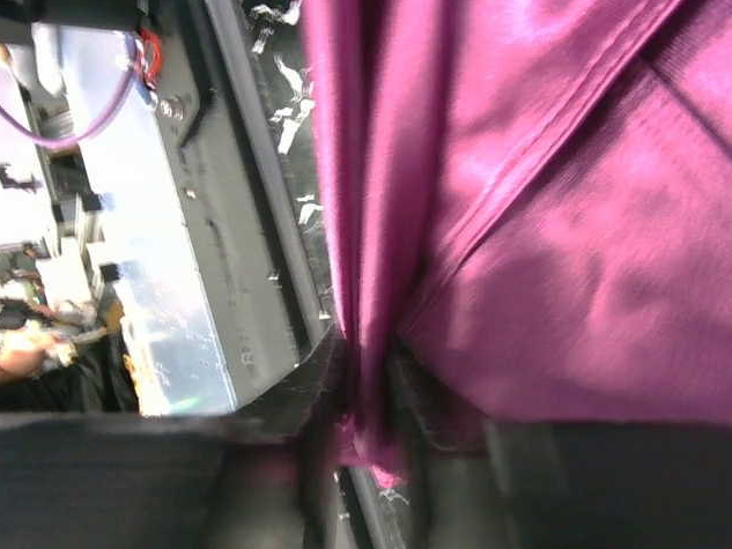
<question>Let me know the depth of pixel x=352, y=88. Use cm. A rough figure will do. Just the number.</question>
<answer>12</answer>
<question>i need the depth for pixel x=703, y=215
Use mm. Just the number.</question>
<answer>87</answer>
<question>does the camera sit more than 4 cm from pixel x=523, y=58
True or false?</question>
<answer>true</answer>
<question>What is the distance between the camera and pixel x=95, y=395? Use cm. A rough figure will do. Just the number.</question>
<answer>93</answer>
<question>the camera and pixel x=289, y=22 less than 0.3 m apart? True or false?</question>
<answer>true</answer>
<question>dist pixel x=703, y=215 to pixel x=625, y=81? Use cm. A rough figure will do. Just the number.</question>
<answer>3</answer>
